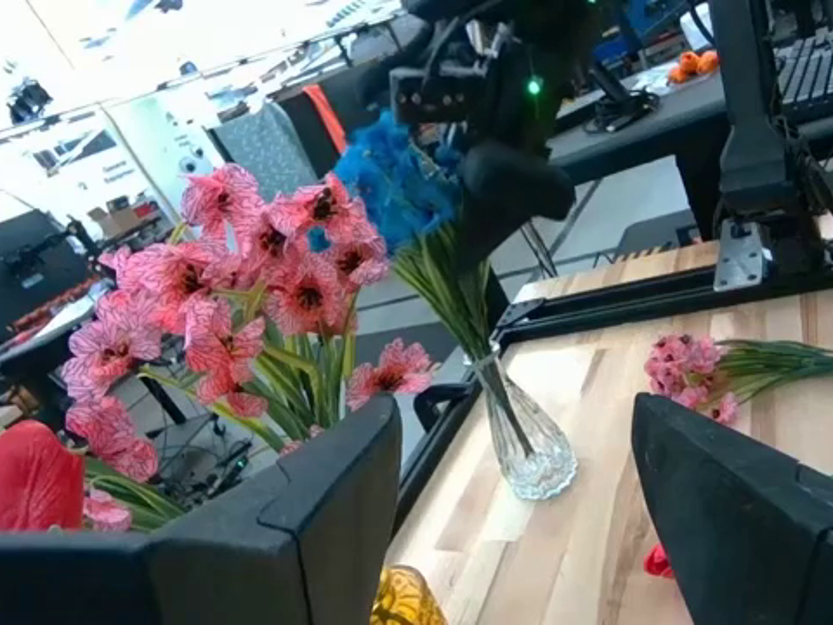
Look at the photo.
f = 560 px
Query: Which half of the frame is the better place to drop a tool that must not touch the red flower @ (21, 492), right or left?
Result: Right
Query: To close the sideways distance to the red flower @ (21, 492), should the arm shift left or right as seen by the wrist camera?
Result: Left
Query: Which of the red flower @ (21, 492) or the pink flower @ (400, 375) has the larger y coordinate if y increases upward in the image?
Result: The pink flower
